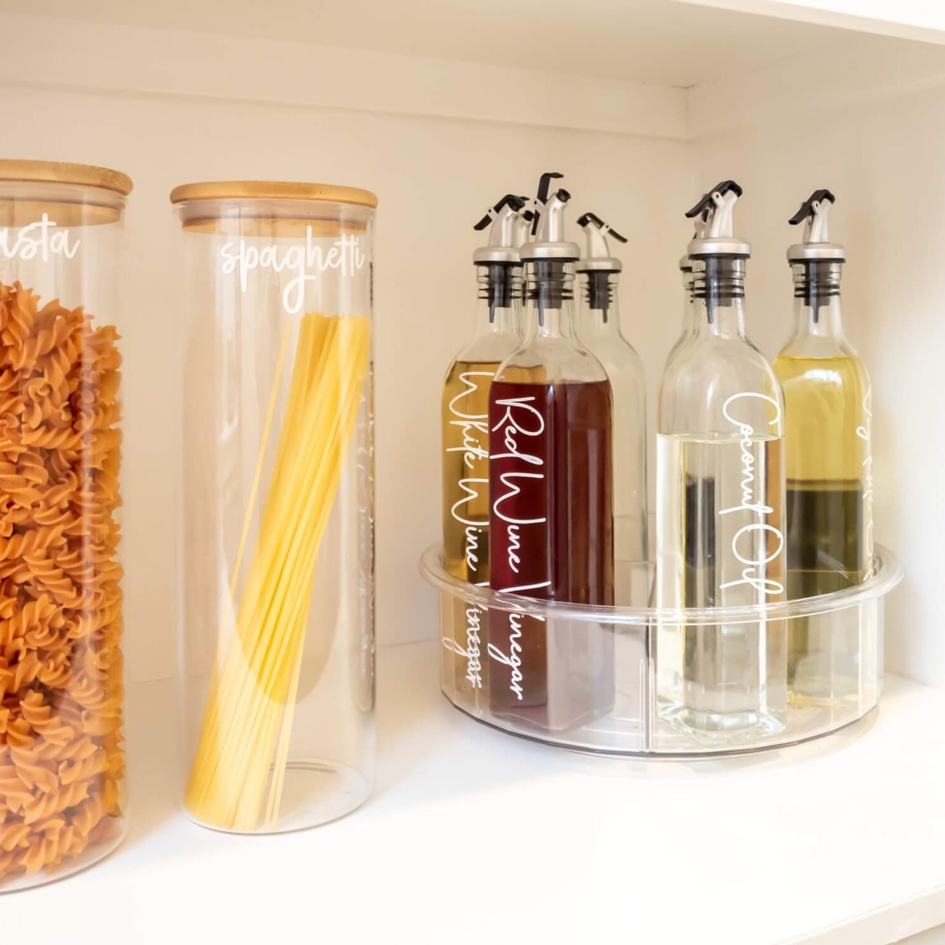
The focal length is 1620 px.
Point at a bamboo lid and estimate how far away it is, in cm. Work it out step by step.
Location: (271, 192)
Opposite edges: (173, 190), (375, 193)
Span in the image = sqrt((375 - 173)**2 + (193 - 190)**2) = 202 px
Physical span ~ 9.9 cm
Distance from the camera = focal length * physical span / span in the image = 1620 * 9.9 / 202 = 79.4 cm
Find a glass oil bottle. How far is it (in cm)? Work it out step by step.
Location: (549, 499)
Opposite edges: (549, 174), (549, 730)
Span in the image = 730 - 174 = 556 px
Physical span ~ 30.8 cm
Distance from the camera = focal length * physical span / span in the image = 1620 * 30.8 / 556 = 89.7 cm
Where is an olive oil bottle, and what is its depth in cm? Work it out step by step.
Location: (823, 466)
Opposite edges: (819, 190), (827, 704)
Span in the image = sqrt((827 - 819)**2 + (704 - 190)**2) = 514 px
Physical span ~ 30.5 cm
Distance from the camera = focal length * physical span / span in the image = 1620 * 30.5 / 514 = 96.1 cm
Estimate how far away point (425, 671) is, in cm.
104.7
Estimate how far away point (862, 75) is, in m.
1.011
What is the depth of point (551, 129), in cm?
112.7
